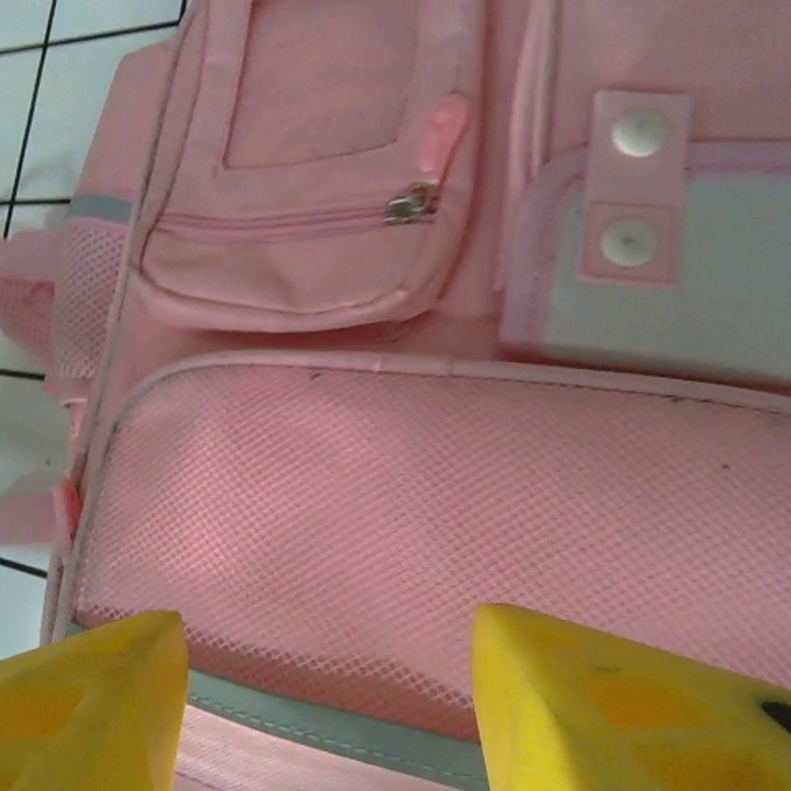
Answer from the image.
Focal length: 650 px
the bag @ (320,465) offset from the jaw tips along pointing direction:
8.5 centimeters
the pink strap buckle @ (638,140) offset from the jaw tips along pointing direction:
12.8 centimeters
horizontal and vertical fingertip correction for the pink strap buckle @ (638,140):
right: 9.0 centimeters, then up: 5.7 centimeters
